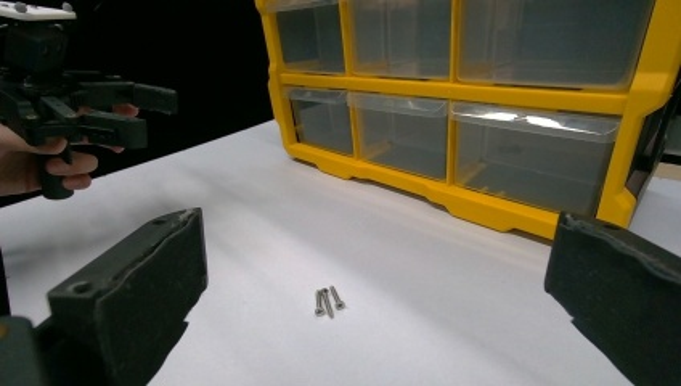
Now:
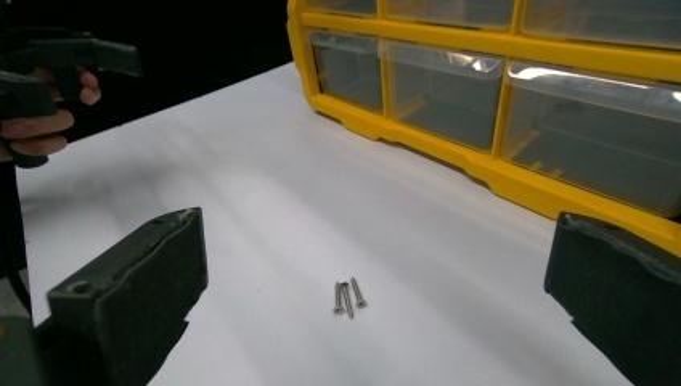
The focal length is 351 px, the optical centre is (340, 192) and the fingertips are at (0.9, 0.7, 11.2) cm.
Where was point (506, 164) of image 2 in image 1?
[460, 189]
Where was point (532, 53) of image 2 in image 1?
[468, 96]
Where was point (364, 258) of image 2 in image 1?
[342, 271]
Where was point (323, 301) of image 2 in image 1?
[305, 306]
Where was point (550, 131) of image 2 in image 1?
[493, 163]
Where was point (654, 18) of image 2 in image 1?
[556, 70]
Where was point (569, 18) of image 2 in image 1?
[495, 72]
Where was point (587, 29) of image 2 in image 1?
[508, 78]
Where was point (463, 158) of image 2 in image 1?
[424, 186]
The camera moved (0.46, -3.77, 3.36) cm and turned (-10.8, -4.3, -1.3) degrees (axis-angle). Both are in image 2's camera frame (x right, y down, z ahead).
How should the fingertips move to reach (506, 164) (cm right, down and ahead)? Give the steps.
In image 1: (460, 189)
Lens distortion: small
Corrected for the turn = (460, 189) rotated by (10.8, 4.3, 1.3) degrees = (494, 124)
Parallax in y = 124 - 164 = -40 px
Pixels from centre = 124 - 192 = -68 px
Depth = (focal length * move down - pixels from centre * move ahead) / parallax = (351 * (-3.77) - (-68) * 3.36) / (-40) = (-1323.27 - (-228.48)) / (-40) = -1094.79 / (-40) = 27.4 cm
Right of the camera = (x - centre x) * depth / focal length = (506 - 340) * 27.4 / 351 = 13.0 cm
Down from the camera = (y - centre y) * depth / focal length = (164 - 192) * 27.4 / 351 = -2.2 cm
From the fingertips = (right, down, depth) - fingertips = (13.0, -2.2, 27.4) - (0.9, 0.7, 11.2) = (12.1, -2.9, 16.2) cm
Between the fingers? no
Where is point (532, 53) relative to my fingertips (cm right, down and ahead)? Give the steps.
In image 1: (468, 96)
Lens distortion: small
Corrected for the turn = (468, 96) rotated by (10.8, 4.3, 1.3) degrees = (513, 19)
Parallax in y = 19 - 53 = -34 px
Pixels from centre = 19 - 192 = -173 px
Depth = (focal length * move down - pixels from centre * move ahead) / parallax = (351 * (-3.77) - (-173) * 3.36) / (-34) = (-1323.27 - (-581.28)) / (-34) = -741.99 / (-34) = 21.8 cm
Right of the camera ≈ 12.1 cm
Down from the camera ≈ -8.7 cm
From the fingertips = (right, down, depth) - fingertips = (12.1, -8.7, 21.8) - (0.9, 0.7, 11.2) = (11.2, -9.4, 10.6) cm
Between the fingers? no
